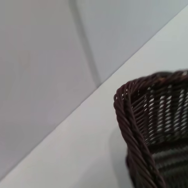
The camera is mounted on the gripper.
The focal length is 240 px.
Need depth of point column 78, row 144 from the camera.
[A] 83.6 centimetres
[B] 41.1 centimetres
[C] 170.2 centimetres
[B] 41.1 centimetres
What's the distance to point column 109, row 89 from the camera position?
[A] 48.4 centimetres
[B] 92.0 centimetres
[A] 48.4 centimetres
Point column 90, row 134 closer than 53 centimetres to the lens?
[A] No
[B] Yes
[B] Yes
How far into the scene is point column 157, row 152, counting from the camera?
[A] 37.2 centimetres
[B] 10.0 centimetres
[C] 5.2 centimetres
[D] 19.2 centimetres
[A] 37.2 centimetres
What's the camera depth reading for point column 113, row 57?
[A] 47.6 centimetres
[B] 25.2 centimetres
[A] 47.6 centimetres
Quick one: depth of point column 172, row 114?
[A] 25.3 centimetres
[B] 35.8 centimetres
[B] 35.8 centimetres
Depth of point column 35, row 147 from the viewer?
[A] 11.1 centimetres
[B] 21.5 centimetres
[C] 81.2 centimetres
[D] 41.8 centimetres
[D] 41.8 centimetres
